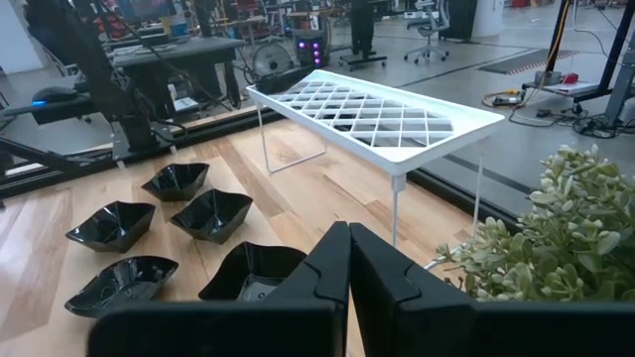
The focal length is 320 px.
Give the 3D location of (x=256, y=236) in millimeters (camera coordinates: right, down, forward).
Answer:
(-83, 77, 432)

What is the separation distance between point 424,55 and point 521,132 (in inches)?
86.10

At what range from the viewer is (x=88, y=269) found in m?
0.400

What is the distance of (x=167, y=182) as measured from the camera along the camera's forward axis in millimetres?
541

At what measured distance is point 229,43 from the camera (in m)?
1.247

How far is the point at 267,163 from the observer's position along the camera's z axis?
1.932 feet

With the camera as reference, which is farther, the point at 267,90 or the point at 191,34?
the point at 191,34

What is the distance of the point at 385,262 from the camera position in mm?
74

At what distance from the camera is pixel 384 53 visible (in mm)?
4196

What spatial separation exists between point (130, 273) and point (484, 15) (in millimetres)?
5039

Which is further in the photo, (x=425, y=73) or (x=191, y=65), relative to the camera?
(x=425, y=73)

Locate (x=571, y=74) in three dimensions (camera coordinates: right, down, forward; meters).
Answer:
(2.079, -0.854, 2.609)

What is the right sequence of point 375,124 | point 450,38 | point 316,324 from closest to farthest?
point 316,324, point 375,124, point 450,38

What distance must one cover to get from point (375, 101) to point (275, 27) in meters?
3.634

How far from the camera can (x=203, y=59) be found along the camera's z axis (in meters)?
1.206

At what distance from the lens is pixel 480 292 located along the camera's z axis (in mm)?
128
